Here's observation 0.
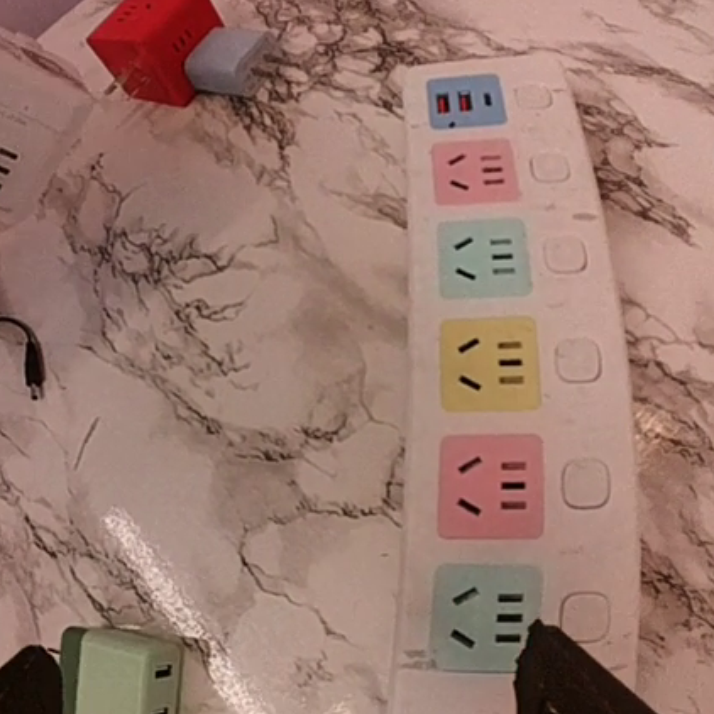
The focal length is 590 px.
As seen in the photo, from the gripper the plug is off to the left.
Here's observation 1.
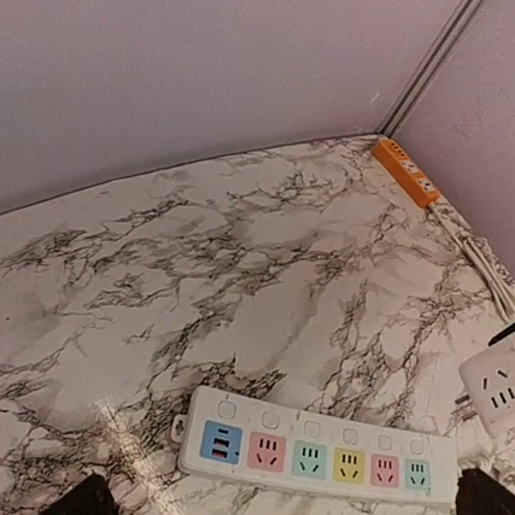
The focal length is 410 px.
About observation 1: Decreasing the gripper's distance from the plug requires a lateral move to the right.
